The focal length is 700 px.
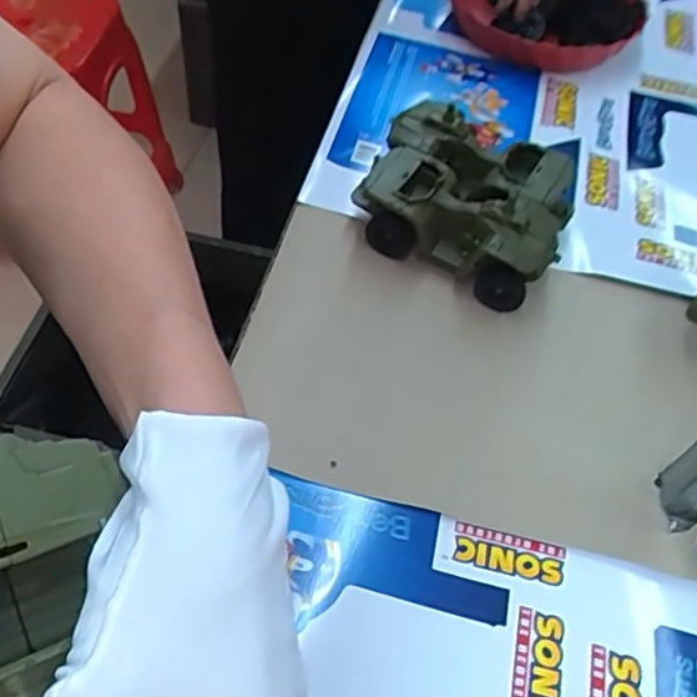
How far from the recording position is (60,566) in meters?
0.217

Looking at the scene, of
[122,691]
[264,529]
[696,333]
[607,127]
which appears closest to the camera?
[122,691]

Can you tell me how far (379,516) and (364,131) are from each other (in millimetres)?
440

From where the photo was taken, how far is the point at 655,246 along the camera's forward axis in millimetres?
693

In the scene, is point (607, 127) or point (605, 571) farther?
point (607, 127)

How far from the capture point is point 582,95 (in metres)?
0.840

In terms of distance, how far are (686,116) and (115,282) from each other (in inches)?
31.75

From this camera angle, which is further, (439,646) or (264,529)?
(439,646)

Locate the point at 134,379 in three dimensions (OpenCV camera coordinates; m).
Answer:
(-0.071, 0.010, 0.228)

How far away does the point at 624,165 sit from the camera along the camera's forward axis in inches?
30.83

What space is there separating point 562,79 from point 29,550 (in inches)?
33.05

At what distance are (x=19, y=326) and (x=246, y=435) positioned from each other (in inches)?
57.79

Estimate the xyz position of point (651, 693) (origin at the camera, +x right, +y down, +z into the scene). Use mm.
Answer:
(196, 224, 464)

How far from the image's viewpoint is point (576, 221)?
0.703 m

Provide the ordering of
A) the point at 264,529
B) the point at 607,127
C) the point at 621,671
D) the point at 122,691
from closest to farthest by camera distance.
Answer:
the point at 122,691, the point at 264,529, the point at 621,671, the point at 607,127

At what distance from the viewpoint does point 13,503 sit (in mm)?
201

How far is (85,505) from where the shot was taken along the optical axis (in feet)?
0.687

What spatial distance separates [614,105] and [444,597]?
24.81 inches

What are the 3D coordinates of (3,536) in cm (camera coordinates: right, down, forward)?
(-9.9, 5.4, 19.6)

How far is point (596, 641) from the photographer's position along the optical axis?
0.473 meters

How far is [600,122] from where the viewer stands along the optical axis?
827 millimetres

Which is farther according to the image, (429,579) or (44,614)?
(429,579)

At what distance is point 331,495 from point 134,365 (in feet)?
1.019
